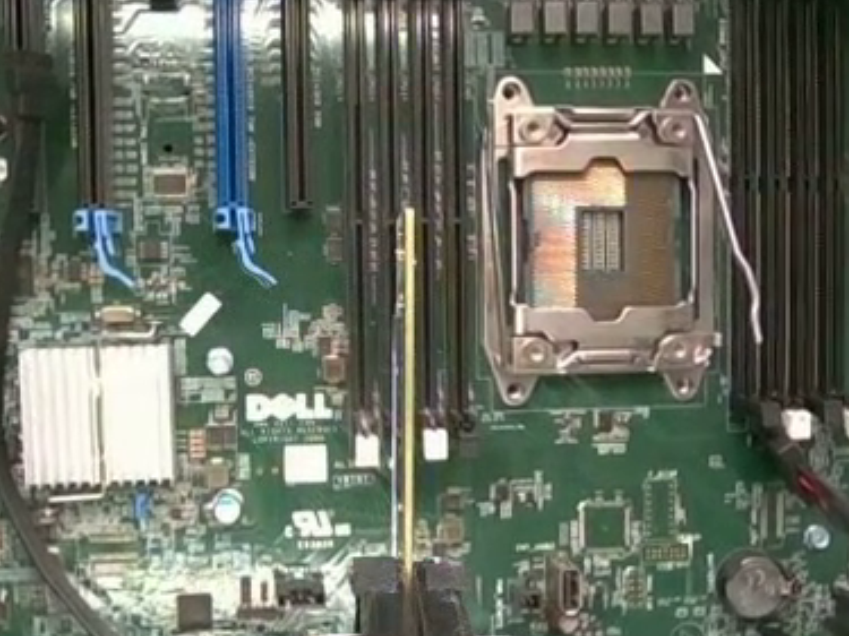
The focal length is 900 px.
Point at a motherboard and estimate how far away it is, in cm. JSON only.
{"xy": [340, 213], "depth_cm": 27.8}
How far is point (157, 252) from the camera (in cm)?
27.2
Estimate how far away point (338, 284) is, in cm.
27.9
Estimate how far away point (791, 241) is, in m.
0.288
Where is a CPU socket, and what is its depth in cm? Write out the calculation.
Position in the image: (598, 213)
Opposite edges: (596, 108), (601, 375)
Size in pixels = √((601 − 596)² + (375 − 108)²) = 267 px
Real size ≈ 8.4 cm
Distance = focal length × real size / size in pixels = 900 × 8.4 / 267 = 28.3 cm
